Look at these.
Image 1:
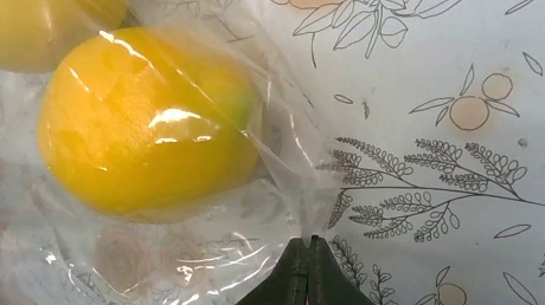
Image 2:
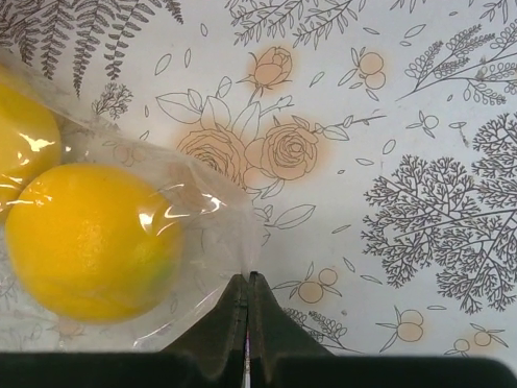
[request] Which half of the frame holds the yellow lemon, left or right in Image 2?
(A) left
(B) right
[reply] (A) left
